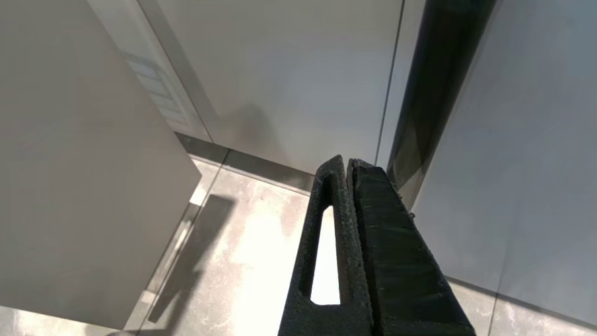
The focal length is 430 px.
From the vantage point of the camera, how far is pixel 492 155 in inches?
15.19

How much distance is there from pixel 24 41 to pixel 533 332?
870mm

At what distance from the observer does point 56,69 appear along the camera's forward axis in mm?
415

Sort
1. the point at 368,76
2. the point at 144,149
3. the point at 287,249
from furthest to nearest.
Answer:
1. the point at 287,249
2. the point at 144,149
3. the point at 368,76

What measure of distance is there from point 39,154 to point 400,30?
1.211 ft

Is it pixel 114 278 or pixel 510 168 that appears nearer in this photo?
pixel 510 168

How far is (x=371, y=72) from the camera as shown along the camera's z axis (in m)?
0.473

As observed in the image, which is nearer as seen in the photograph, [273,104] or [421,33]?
[421,33]

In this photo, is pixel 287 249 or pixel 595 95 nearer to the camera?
pixel 595 95

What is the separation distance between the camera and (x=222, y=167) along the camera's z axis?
881mm

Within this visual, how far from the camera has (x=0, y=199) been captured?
0.395m

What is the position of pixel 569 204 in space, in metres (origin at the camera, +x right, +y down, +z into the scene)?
(0.266, 0.036, 0.402)

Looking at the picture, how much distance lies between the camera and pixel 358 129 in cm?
58.2

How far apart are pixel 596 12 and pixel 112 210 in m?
0.540

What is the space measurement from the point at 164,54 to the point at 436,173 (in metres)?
0.403

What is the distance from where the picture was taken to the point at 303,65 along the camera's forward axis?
1.669 ft

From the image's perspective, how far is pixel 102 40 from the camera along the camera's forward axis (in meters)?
0.458

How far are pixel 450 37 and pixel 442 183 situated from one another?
0.539 feet

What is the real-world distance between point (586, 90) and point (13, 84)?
45.2 cm

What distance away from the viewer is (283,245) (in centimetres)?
80.8

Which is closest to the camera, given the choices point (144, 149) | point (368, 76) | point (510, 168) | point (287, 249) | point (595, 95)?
point (595, 95)

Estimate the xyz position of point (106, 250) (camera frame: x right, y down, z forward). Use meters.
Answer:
(-0.256, 0.111, 0.573)

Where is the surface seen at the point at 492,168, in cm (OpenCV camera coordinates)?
(18.7, 0.1, 40.2)
